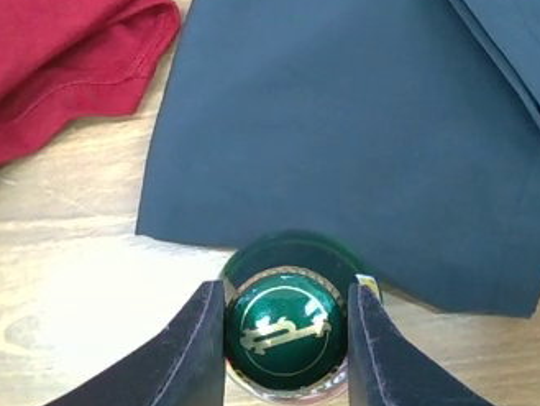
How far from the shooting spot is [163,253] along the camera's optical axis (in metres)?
0.328

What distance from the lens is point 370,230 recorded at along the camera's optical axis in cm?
30.3

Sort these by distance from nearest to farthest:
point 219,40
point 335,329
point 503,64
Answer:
point 335,329 < point 503,64 < point 219,40

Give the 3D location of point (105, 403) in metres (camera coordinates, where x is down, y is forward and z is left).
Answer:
(0.025, 0.082, 0.021)

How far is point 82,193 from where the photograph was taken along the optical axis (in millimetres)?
335

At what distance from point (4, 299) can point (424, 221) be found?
211mm

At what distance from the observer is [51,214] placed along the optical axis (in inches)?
13.15

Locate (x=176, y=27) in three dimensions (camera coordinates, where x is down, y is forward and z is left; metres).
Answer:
(-0.090, 0.337, 0.047)

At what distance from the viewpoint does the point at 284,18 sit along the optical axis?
0.317m

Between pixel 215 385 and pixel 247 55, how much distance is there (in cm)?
22.5

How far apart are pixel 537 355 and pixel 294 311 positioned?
8.86 inches

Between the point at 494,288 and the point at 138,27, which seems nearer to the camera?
the point at 494,288

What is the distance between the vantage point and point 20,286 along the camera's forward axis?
1.081ft

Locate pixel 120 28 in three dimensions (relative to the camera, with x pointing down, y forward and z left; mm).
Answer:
(-88, 335, 75)

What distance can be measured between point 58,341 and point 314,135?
0.162 metres

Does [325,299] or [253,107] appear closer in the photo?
[325,299]

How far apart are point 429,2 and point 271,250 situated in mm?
202

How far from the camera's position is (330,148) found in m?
0.306

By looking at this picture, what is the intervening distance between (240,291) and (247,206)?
0.542 feet

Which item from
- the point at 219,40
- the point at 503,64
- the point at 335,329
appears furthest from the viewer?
the point at 219,40

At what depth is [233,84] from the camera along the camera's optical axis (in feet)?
1.025

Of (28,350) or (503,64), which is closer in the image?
(503,64)

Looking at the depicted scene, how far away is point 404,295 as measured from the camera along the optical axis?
1.041ft
